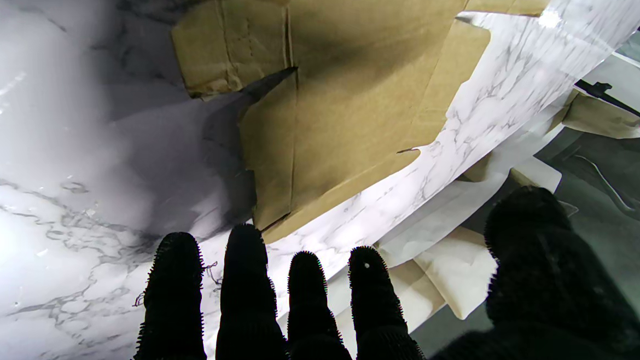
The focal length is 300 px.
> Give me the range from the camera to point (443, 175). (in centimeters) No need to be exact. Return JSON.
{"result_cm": 40}
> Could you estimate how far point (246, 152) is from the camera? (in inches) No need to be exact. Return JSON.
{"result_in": 5}
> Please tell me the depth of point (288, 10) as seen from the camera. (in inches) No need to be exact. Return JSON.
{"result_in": 4}
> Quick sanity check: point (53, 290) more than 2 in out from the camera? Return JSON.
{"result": true}
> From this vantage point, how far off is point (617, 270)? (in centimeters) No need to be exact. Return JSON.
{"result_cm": 60}
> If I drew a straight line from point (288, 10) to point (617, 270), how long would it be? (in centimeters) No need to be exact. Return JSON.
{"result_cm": 84}
